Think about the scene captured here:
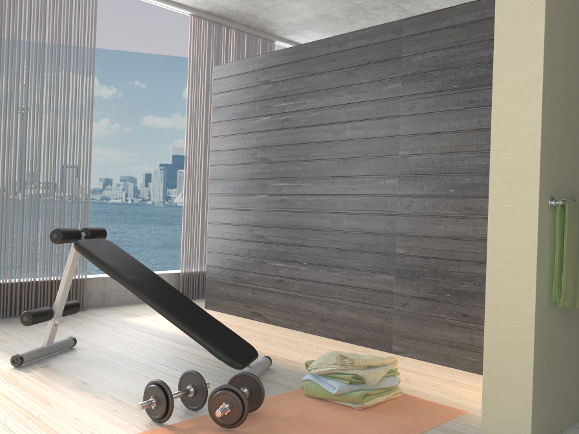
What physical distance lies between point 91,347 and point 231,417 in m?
1.62

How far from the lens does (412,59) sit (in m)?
3.59

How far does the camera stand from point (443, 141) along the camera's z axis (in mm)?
3422

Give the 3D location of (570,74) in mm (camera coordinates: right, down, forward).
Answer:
(1155, -587, 2344)

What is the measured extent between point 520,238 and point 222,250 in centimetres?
308

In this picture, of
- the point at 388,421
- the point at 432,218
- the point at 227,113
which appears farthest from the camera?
the point at 227,113

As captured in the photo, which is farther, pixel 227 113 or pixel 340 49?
pixel 227 113

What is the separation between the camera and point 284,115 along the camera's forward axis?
439 centimetres

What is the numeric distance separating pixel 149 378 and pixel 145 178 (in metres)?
31.4

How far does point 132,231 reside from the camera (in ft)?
109

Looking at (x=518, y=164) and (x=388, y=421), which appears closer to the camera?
(x=518, y=164)

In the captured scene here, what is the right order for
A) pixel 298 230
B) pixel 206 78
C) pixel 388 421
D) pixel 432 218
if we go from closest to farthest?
pixel 388 421, pixel 432 218, pixel 298 230, pixel 206 78

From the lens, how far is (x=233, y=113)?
484cm

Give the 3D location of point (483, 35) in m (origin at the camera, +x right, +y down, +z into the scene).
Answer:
(1.11, -1.04, 3.25)

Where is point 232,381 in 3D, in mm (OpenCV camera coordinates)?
(-249, 713, 2492)

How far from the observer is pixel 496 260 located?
227cm

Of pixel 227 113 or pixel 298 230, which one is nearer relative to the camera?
pixel 298 230

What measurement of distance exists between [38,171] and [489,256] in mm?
3543

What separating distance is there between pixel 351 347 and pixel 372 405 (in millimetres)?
1153

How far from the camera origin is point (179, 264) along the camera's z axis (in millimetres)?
33799

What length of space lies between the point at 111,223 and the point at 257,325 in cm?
3005

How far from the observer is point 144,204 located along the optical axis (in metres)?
33.2

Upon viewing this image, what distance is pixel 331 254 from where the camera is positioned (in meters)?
4.03
